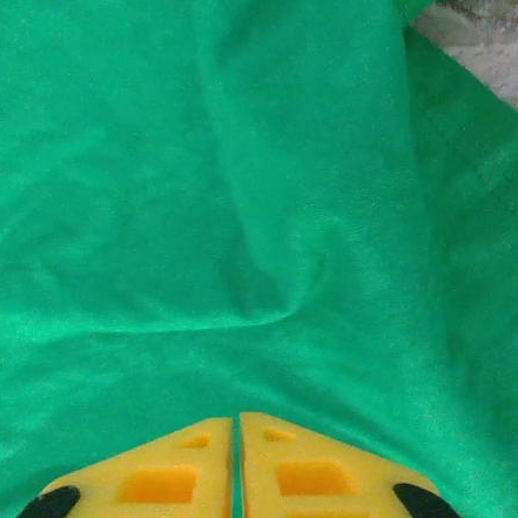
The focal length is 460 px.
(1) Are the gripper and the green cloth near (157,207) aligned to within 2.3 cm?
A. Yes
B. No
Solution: B
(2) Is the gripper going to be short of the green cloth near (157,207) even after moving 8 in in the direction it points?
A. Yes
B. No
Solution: B
